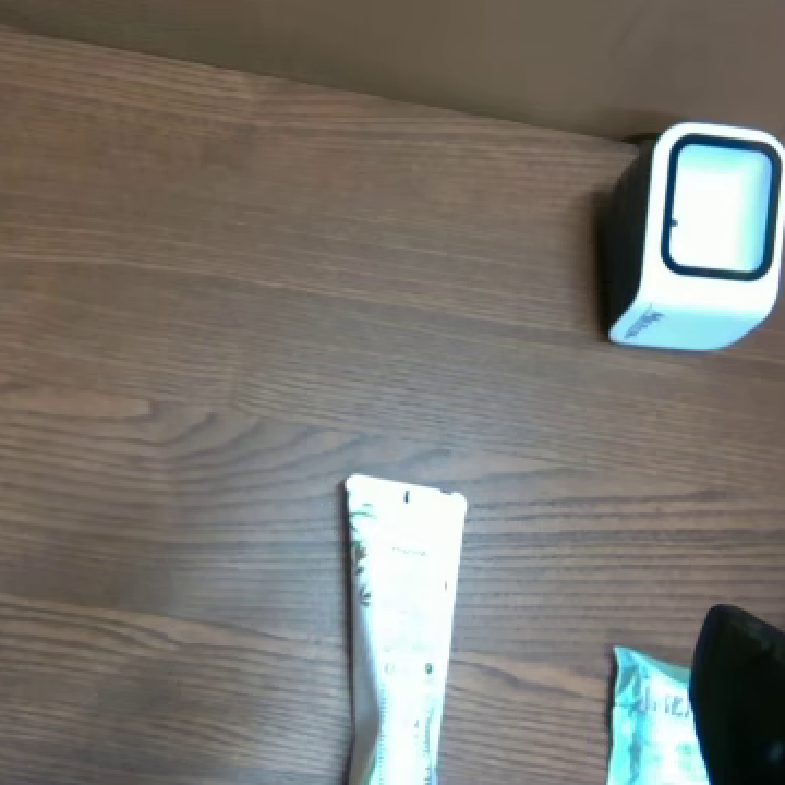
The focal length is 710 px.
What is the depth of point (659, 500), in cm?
45.1
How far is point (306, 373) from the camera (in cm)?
45.1
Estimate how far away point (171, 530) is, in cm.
41.4
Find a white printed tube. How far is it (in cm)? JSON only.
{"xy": [402, 515], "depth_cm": 41.9}
